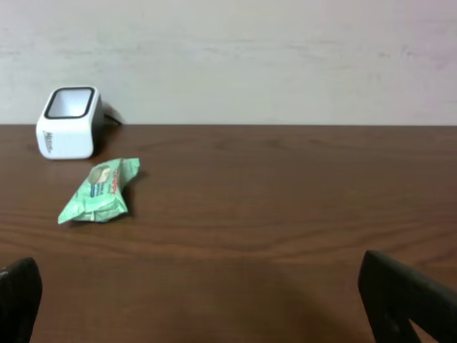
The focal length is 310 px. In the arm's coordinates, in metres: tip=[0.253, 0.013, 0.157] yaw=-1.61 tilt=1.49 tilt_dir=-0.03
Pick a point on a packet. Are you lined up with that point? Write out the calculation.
Packet: at (97, 204)
Going straight down, the gripper lands: below the picture
Error right in the picture ≈ -0.118 m
Error up in the picture ≈ 0.224 m
Picture right, in the arm's axes = (cos(yaw), sin(yaw)) = (cos(-1.61), sin(-1.61)) = (-0.039, -0.999)
Picture up, in the arm's axes = (-sin(yaw), cos(yaw)) = (0.999, -0.039)
Move = error right × picture right + error up × picture up = -0.118 × (-0.039, -0.999) + 0.224 × (0.999, -0.039) = (0.228, 0.109) m
Target = tip + move = (0.253, 0.013) + (0.228, 0.109) = (0.481, 0.122) m
Length of the move = √(0.228² + 0.109²) = 0.253 m
Lined up (within 0.02 m)? 0.253 ≥ 0.02, so no
